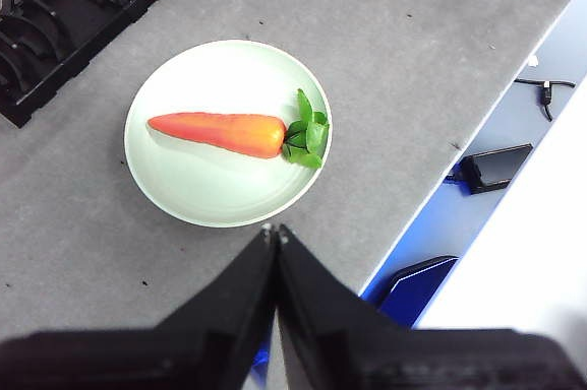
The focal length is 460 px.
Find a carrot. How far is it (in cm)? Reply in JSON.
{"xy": [254, 135], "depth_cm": 43.1}
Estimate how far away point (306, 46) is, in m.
0.508
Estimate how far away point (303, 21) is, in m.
0.521
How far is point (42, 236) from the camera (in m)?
0.436
